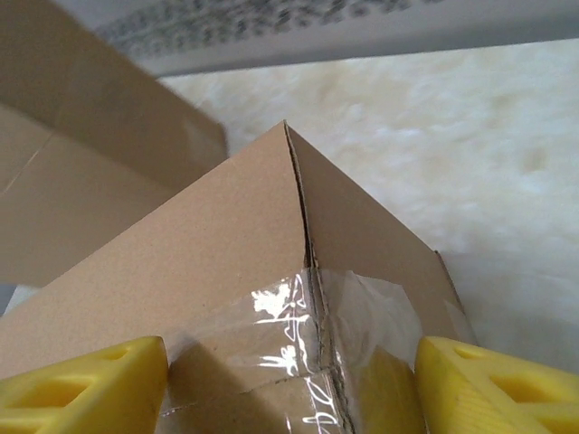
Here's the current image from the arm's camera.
Q1. Need the farther of the spot at pixel (84,282) and the spot at pixel (513,293) from the camera.
A1. spot at pixel (513,293)

Q2. What's the camera depth reading for the spot at pixel (269,413) in inches? Round it. Number only.
A2. 3

Q3. Which one is more in the foreground, the spot at pixel (319,385) or the spot at pixel (227,14)?
A3. spot at pixel (319,385)

Q4. Depth to the spot at pixel (520,208), please. In inches, please. Round it. Number only.
A4. 8

